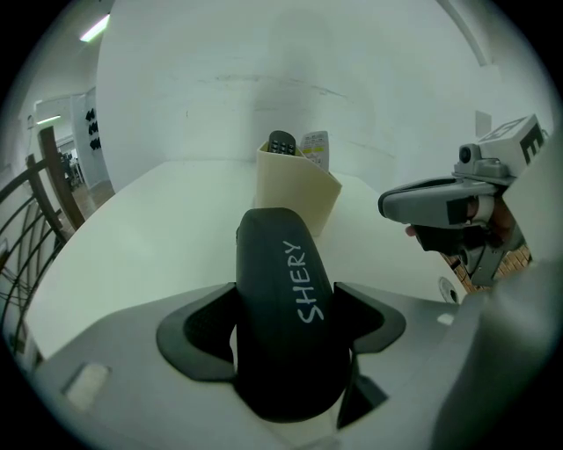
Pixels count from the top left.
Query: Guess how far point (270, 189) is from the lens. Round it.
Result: 0.15 m from the camera.
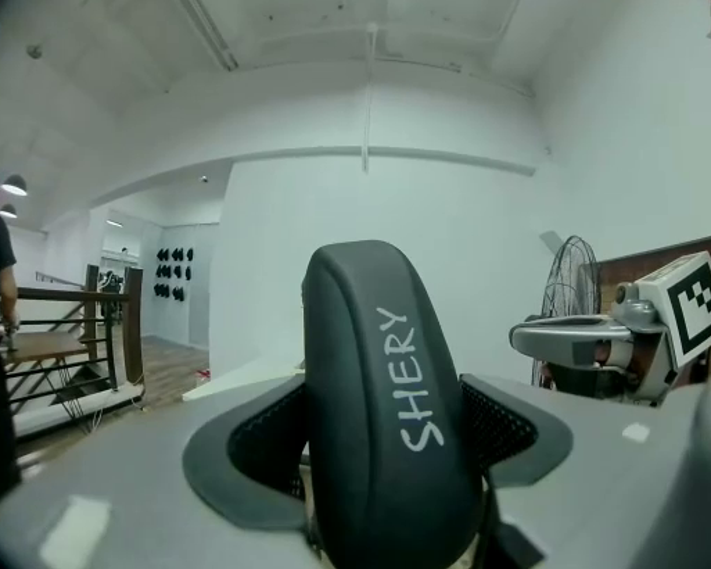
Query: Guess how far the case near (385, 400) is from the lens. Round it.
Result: 0.07 m from the camera.
